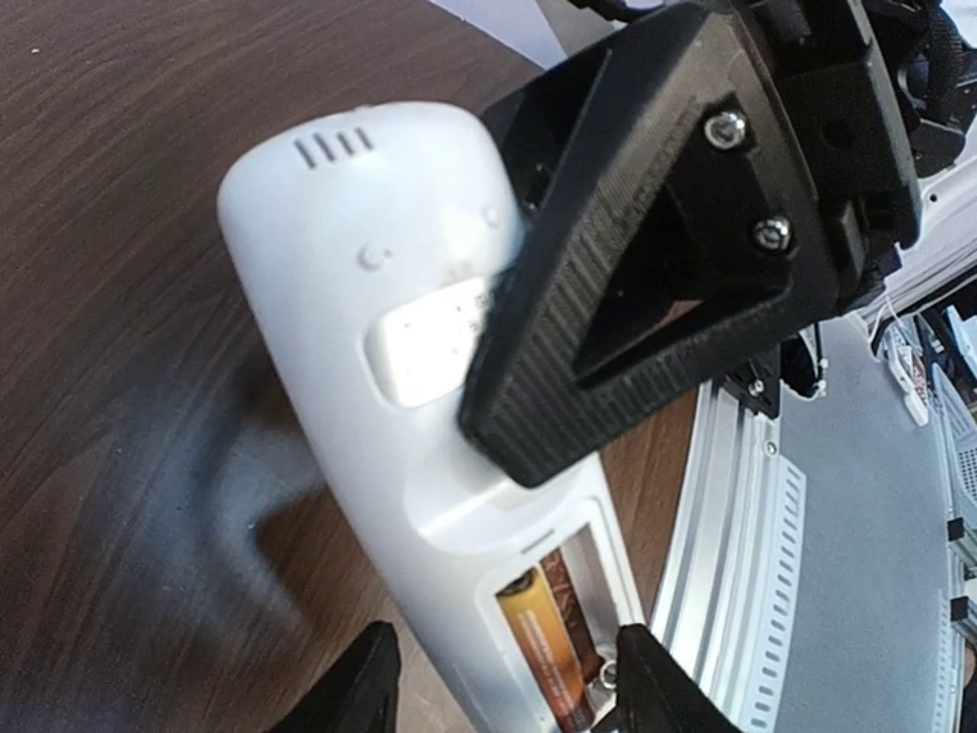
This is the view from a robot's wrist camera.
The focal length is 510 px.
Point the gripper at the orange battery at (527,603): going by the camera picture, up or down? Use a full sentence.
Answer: To point straight at the orange battery at (527,603), the robot's hand shifts in its camera picture up.
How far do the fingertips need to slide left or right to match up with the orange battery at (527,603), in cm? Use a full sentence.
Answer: The off-center distance of the orange battery at (527,603) from the gripper centerline is 0.3 cm right.
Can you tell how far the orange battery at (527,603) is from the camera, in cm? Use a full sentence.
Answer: The estimated depth of the orange battery at (527,603) from the camera is 8.0 cm.
